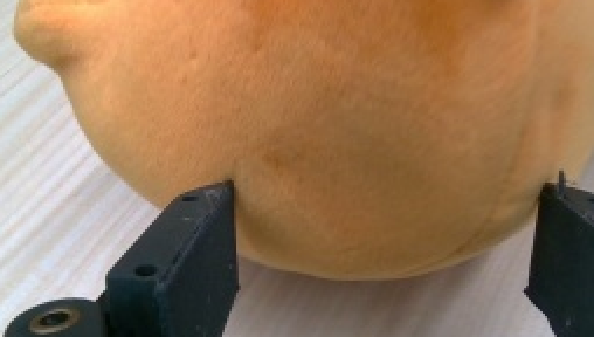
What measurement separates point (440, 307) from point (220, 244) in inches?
3.28

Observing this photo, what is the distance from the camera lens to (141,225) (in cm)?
17.7

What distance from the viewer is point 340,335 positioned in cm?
14.4

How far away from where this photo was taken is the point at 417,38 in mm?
91

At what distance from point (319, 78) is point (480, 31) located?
0.032 metres

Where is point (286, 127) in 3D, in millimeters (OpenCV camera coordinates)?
(-2, -7, 89)

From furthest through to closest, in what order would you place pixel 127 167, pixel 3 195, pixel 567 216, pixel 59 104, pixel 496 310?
pixel 59 104 → pixel 3 195 → pixel 496 310 → pixel 127 167 → pixel 567 216

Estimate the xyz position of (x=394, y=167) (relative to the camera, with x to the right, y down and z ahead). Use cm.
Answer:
(1.7, 0.0, 8.5)

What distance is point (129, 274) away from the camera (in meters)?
0.069

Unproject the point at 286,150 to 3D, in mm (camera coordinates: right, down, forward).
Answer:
(-2, -3, 91)

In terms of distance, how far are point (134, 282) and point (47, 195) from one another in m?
0.140

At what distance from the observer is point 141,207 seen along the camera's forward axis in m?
0.182

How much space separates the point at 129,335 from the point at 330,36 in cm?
6.1

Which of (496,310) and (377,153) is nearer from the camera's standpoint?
(377,153)

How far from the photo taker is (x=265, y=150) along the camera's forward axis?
0.092 m

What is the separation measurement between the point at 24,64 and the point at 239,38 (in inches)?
7.42

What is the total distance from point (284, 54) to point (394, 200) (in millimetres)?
32

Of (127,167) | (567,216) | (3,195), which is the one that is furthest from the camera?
(3,195)

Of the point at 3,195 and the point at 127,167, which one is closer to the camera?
the point at 127,167

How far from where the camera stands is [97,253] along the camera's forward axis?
6.77 inches

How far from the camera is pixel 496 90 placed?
93mm

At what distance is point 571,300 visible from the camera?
8.0 centimetres
